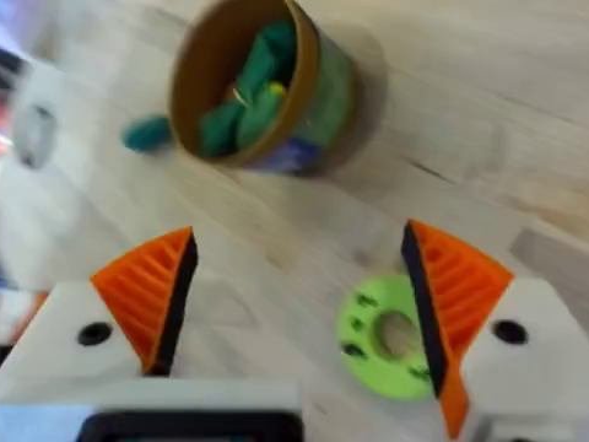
Query: Can you estimate how far the spot at (71, 74) is from the spot at (587, 238) (millimeters)? A rough figure will do. Say it as you would aloud.
Result: Seven hundred twenty-five millimetres
Query: Give the depth of the spot at (255, 140) relative to the camera. (Unit: millimeters) A rough figure will do. Say it as you would aloud.
Result: Three hundred thirty-four millimetres
Query: Give the depth of the spot at (587, 238) relative to the camera. (Unit: millimeters) A rough figure will do. Say it as you would aloud.
Result: Two hundred seventy-four millimetres
